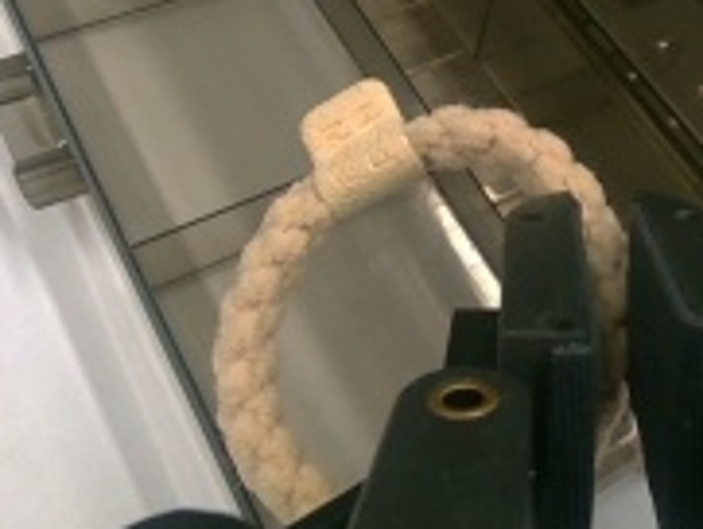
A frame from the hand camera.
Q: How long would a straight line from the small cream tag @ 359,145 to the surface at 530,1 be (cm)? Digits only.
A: 6.2
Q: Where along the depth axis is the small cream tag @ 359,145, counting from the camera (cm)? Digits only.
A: 9.3
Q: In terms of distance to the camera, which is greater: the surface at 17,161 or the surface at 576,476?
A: surface at 17,161
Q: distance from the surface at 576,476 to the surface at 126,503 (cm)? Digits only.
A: 10.7
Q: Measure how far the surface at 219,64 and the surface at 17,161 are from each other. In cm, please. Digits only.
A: 5.3
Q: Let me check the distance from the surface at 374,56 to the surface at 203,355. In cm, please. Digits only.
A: 8.4
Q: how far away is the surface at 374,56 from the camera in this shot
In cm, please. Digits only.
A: 20.8
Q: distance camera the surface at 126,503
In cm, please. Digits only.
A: 15.9
